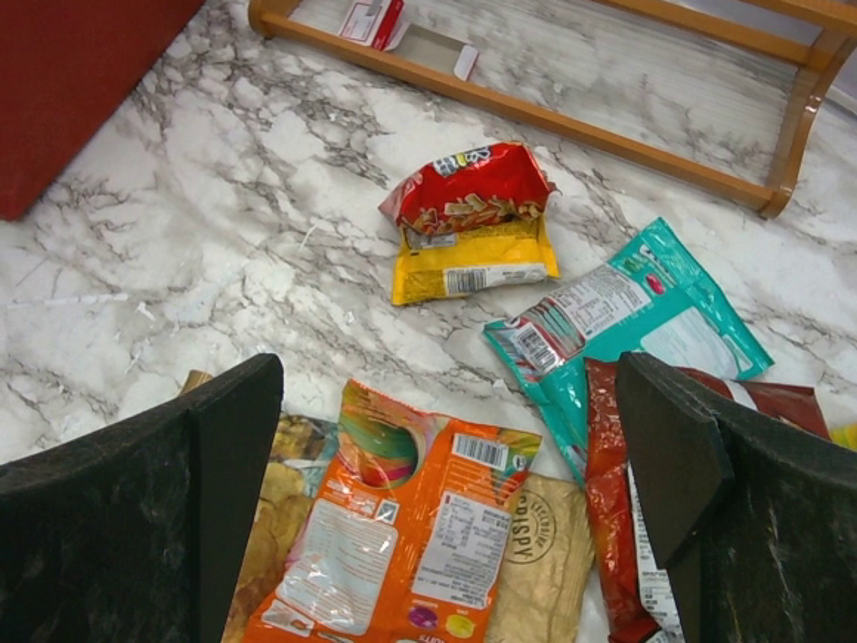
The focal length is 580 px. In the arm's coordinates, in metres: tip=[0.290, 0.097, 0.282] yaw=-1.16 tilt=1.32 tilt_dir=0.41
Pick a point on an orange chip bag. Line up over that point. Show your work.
Orange chip bag: pixel (395, 558)
Going straight down, the gripper lands at: (454, 481)
Error right in the image ≈ -0.034 m
Error up in the image ≈ -0.043 m
Image right, in the arm's axes = (cos(yaw), sin(yaw)) = (cos(-1.16), sin(-1.16)) = (0.399, -0.917)
Image up, in the arm's axes = (-sin(yaw), cos(yaw)) = (0.917, 0.399)
Move = error right * image right + error up * image up = -0.034 * (0.399, -0.917) + (-0.043) * (0.917, 0.399) = (-0.053, 0.014) m
Target = tip + move = (0.290, 0.097) + (-0.053, 0.014) = (0.237, 0.111) m
Length of the move = sqrt((-0.053)^2 + 0.014^2) = 0.055 m
Lined up before the move (within 0.02 m)? 0.055 >= 0.02, so no
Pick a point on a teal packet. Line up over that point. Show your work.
Teal packet: pixel (652, 302)
Going straight down, the gripper lands at: (454, 481)
Error right in the image ≈ 0.141 m
Error up in the image ≈ 0.122 m
Image right, in the arm's axes = (cos(yaw), sin(yaw)) = (cos(-1.16), sin(-1.16)) = (0.399, -0.917)
Image up, in the arm's axes = (-sin(yaw), cos(yaw)) = (0.917, 0.399)
Move = error right * image right + error up * image up = 0.141 * (0.399, -0.917) + 0.122 * (0.917, 0.399) = (0.168, -0.081) m
Target = tip + move = (0.290, 0.097) + (0.168, -0.081) = (0.458, 0.016) m
Length of the move = sqrt(0.168^2 + (-0.081)^2) = 0.187 m
Lined up before the move (within 0.02 m)? 0.187 >= 0.02, so no
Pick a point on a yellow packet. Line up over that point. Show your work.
Yellow packet: pixel (500, 254)
Going straight down, the gripper lands at: (454, 481)
Error right in the image ≈ 0.033 m
Error up in the image ≈ 0.159 m
Image right, in the arm's axes = (cos(yaw), sin(yaw)) = (cos(-1.16), sin(-1.16)) = (0.399, -0.917)
Image up, in the arm's axes = (-sin(yaw), cos(yaw)) = (0.917, 0.399)
Move = error right * image right + error up * image up = 0.033 * (0.399, -0.917) + 0.159 * (0.917, 0.399) = (0.159, 0.033) m
Target = tip + move = (0.290, 0.097) + (0.159, 0.033) = (0.449, 0.130) m
Length of the move = sqrt(0.159^2 + 0.033^2) = 0.162 m
Lined up before the move (within 0.02 m)? 0.162 >= 0.02, so no
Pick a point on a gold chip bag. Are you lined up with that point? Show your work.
Gold chip bag: pixel (550, 550)
Going straight down, the gripper lands at: (454, 481)
Error right in the image ≈ 0.062 m
Error up in the image ≈ -0.039 m
Image right, in the arm's axes = (cos(yaw), sin(yaw)) = (cos(-1.16), sin(-1.16)) = (0.399, -0.917)
Image up, in the arm's axes = (-sin(yaw), cos(yaw)) = (0.917, 0.399)
Move = error right * image right + error up * image up = 0.062 * (0.399, -0.917) + (-0.039) * (0.917, 0.399) = (-0.011, -0.072) m
Target = tip + move = (0.290, 0.097) + (-0.011, -0.072) = (0.279, 0.025) m
Length of the move = sqrt((-0.011)^2 + (-0.072)^2) = 0.073 m
Lined up (within 0.02 m)? 0.073 >= 0.02, so no
